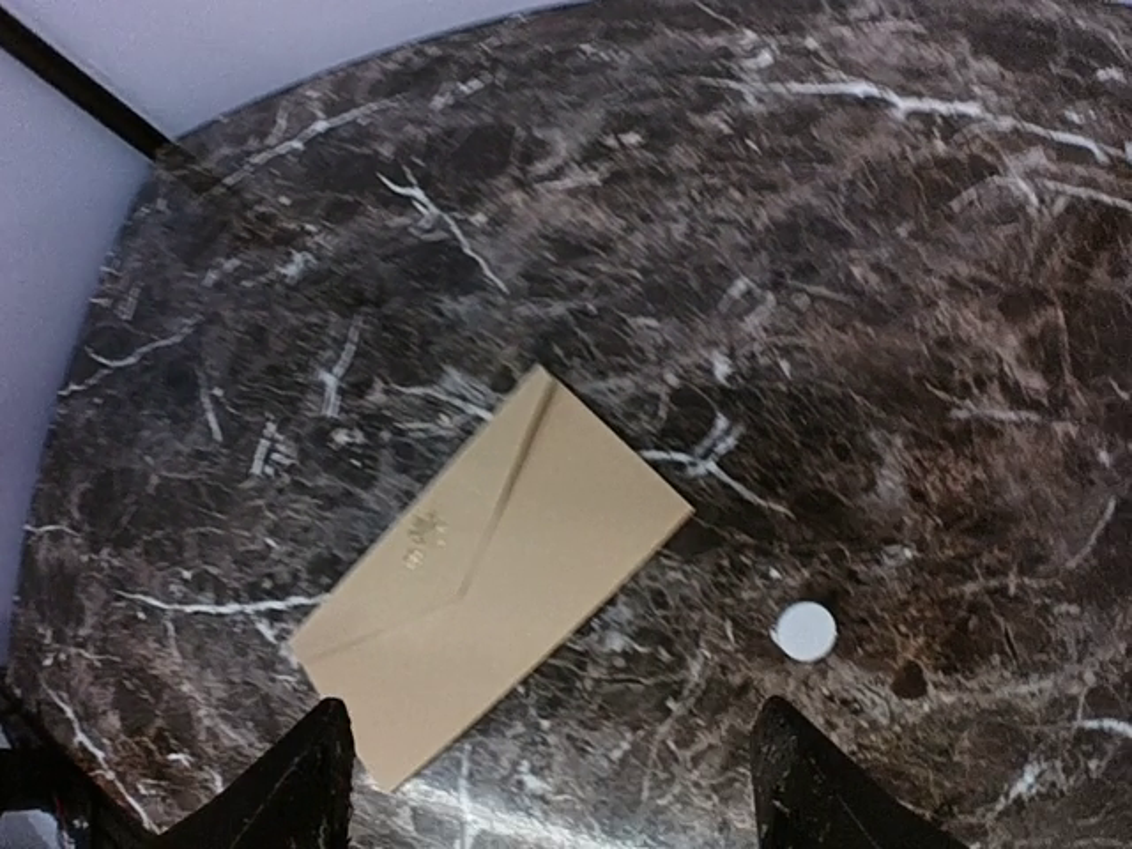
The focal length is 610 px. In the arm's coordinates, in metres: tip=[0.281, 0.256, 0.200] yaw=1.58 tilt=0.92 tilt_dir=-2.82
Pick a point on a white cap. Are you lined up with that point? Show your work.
White cap: at (803, 632)
Spot straight below the gripper: (705, 693)
Error right in the picture ≈ 0.046 m
Error up in the picture ≈ 0.024 m
Picture right, in the arm's axes = (cos(yaw), sin(yaw)) = (cos(1.58), sin(1.58)) = (-0.009, 1.000)
Picture up, in the arm's axes = (-sin(yaw), cos(yaw)) = (-1.000, -0.009)
Move = error right × picture right + error up × picture up = 0.046 × (-0.009, 1.000) + 0.024 × (-1.000, -0.009) = (-0.024, 0.046) m
Goal = tip + move = (0.281, 0.256) + (-0.024, 0.046) = (0.257, 0.302) m
Length of the move = √((-0.024)² + 0.046²) = 0.052 m
Lined up (within 0.02 m)? 0.052 ≥ 0.02, so no
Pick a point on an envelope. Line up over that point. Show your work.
Envelope: at (543, 513)
Spot straight below the gripper: (705, 693)
Error right in the picture ≈ -0.076 m
Error up in the picture ≈ 0.093 m
Picture right, in the arm's axes = (cos(yaw), sin(yaw)) = (cos(1.58), sin(1.58)) = (-0.009, 1.000)
Picture up, in the arm's axes = (-sin(yaw), cos(yaw)) = (-1.000, -0.009)
Move = error right × picture right + error up × picture up = -0.076 × (-0.009, 1.000) + 0.093 × (-1.000, -0.009) = (-0.092, -0.077) m
Goal = tip + move = (0.281, 0.256) + (-0.092, -0.077) = (0.189, 0.179) m
Length of the move = √((-0.092)² + (-0.077)²) = 0.120 m
Already lined up (within 0.02 m)? 0.120 ≥ 0.02, so no
